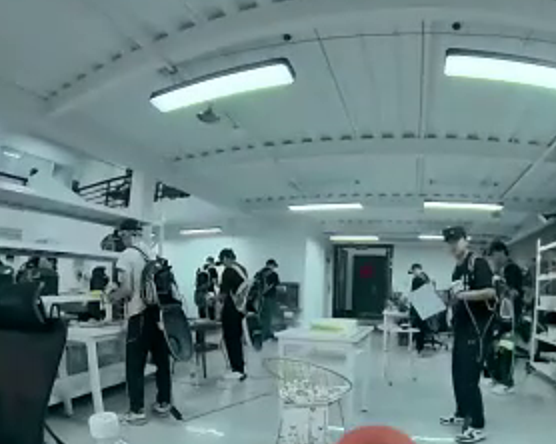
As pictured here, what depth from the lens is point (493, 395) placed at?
2390 mm

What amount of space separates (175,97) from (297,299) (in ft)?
10.959

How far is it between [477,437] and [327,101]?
336.0cm

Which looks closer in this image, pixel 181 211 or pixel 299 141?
pixel 299 141

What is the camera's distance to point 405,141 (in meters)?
3.470

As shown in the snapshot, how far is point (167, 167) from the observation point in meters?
4.648

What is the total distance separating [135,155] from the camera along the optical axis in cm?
417.9

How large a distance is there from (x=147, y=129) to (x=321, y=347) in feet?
10.878

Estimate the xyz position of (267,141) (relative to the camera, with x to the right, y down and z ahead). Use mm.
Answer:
(-155, -1017, 4047)

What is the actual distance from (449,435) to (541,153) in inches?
131.92

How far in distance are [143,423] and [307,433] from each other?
237.2 cm

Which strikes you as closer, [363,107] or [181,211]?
[363,107]

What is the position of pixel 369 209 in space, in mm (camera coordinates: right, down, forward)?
(1487, -261, 5021)

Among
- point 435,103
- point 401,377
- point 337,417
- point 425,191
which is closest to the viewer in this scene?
point 337,417

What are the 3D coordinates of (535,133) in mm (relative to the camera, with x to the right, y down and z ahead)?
(2643, -1201, 2632)

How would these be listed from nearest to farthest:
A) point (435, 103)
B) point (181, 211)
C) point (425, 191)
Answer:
point (435, 103) < point (425, 191) < point (181, 211)

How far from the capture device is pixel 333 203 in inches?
195.82

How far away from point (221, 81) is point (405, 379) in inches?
146.02

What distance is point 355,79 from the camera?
2.681m

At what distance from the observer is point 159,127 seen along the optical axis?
3810mm

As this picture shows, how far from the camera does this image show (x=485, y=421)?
1.805 metres

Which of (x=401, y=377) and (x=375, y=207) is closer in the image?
(x=401, y=377)

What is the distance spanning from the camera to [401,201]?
4.890 metres
